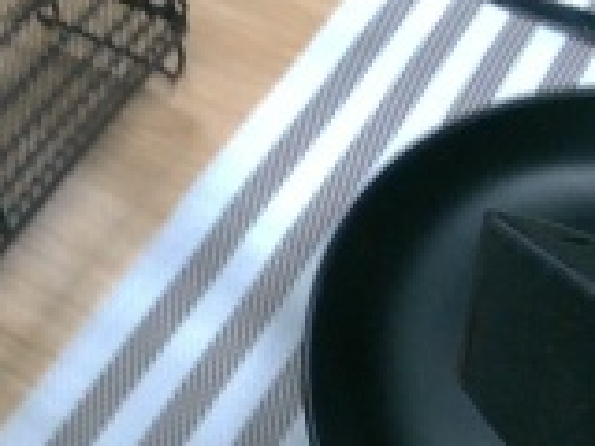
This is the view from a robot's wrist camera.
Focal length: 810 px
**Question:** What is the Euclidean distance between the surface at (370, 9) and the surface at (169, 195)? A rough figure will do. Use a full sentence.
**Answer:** Measured in 3D, the distance from the surface at (370, 9) to the surface at (169, 195) is 0.12 meters.

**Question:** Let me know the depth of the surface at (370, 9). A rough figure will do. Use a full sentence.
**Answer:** Measured from the camera, the surface at (370, 9) is 0.34 meters away.

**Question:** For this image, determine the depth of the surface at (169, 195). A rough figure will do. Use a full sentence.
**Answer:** The camera is separated from the surface at (169, 195) by 0.28 meters.

